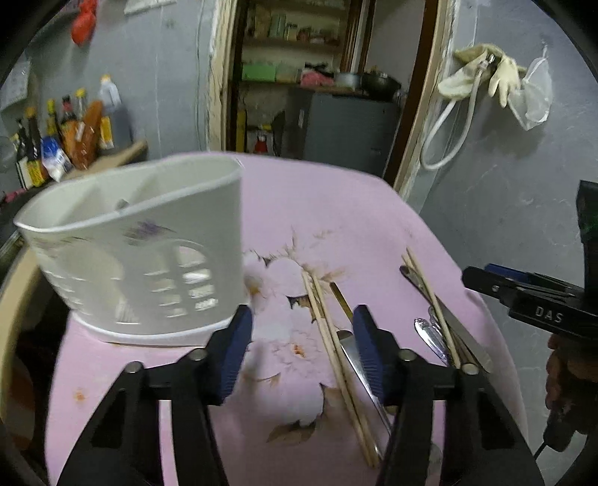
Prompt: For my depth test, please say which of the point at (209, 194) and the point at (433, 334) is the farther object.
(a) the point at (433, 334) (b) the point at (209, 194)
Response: (a)

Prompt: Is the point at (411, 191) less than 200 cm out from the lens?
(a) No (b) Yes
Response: (b)

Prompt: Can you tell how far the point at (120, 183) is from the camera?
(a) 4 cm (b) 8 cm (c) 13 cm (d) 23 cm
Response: (c)

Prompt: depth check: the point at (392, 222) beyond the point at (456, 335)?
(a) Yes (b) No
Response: (a)

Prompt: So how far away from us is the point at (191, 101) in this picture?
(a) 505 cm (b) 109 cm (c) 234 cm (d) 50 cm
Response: (d)

